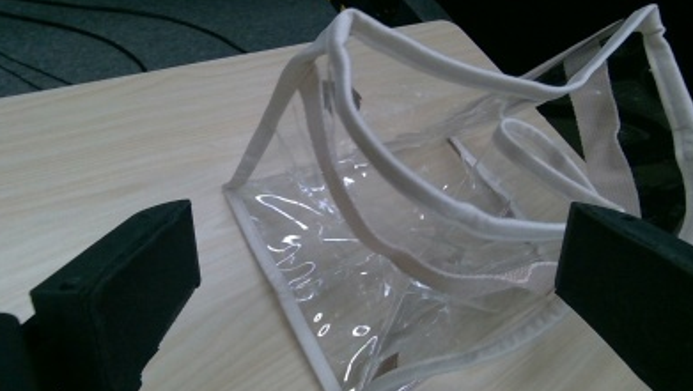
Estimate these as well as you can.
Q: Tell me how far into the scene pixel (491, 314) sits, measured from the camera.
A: It's roughly 32.4 cm from the lens.
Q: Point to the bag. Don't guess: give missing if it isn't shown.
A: (410, 223)
